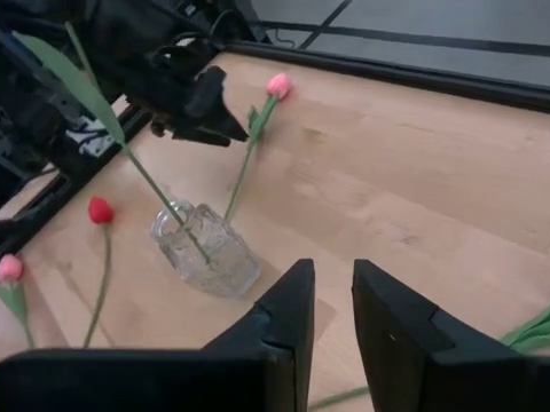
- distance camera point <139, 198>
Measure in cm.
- 60.9 centimetres
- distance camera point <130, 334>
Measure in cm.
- 45.7 centimetres
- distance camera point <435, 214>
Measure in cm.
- 36.4 centimetres
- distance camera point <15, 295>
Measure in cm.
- 59.1 centimetres
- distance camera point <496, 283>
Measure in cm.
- 30.3 centimetres
